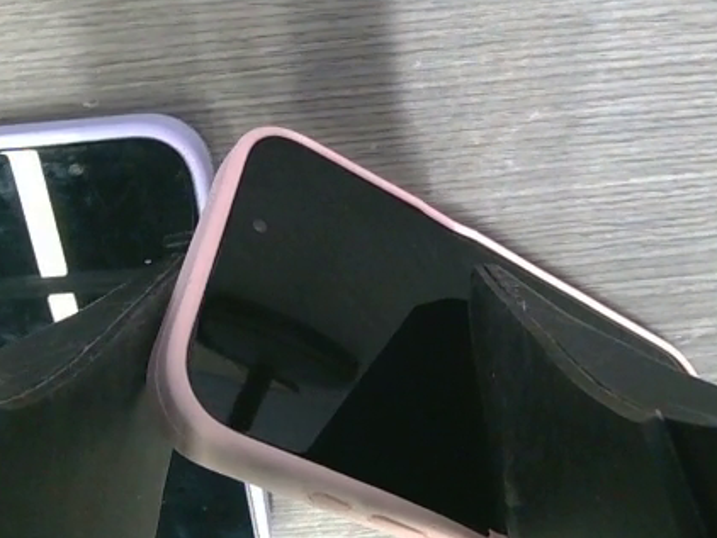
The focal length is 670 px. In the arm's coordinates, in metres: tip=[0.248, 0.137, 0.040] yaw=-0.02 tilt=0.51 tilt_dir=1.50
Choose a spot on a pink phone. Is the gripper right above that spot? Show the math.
Pink phone: pixel (313, 370)
Where the gripper would land: (331, 281)
Gap right in the picture ≈ -0.003 m
Gap up in the picture ≈ -0.001 m
Picture right, in the arm's axes = (cos(yaw), sin(yaw)) = (cos(-0.02), sin(-0.02)) = (1.000, -0.020)
Picture up, in the arm's axes = (-sin(yaw), cos(yaw)) = (0.020, 1.000)
Move = gap right · picture right + gap up · picture up = -0.003 · (1.000, -0.020) + (-0.001) · (0.020, 1.000) = (-0.003, -0.001) m
Target = tip + move = (0.248, 0.137) + (-0.003, -0.001) = (0.245, 0.136) m
Length of the move = √((-0.003)² + (-0.001)²) = 0.003 m
Lined up (within 0.02 m)? 0.003 < 0.02, so yes
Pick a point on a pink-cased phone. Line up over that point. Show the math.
Pink-cased phone: pixel (203, 438)
Where the gripper would land: (331, 281)
Gap right in the picture ≈ -0.020 m
Gap up in the picture ≈ 0.001 m
Picture right, in the arm's axes = (cos(yaw), sin(yaw)) = (cos(-0.02), sin(-0.02)) = (1.000, -0.020)
Picture up, in the arm's axes = (-sin(yaw), cos(yaw)) = (0.020, 1.000)
Move = gap right · picture right + gap up · picture up = -0.020 · (1.000, -0.020) + 0.001 · (0.020, 1.000) = (-0.020, 0.001) m
Target = tip + move = (0.248, 0.137) + (-0.020, 0.001) = (0.228, 0.138) m
Length of the move = √((-0.020)² + 0.001²) = 0.02002 m
Lined up already (within 0.02 m)? 0.02002 ≥ 0.02, so no
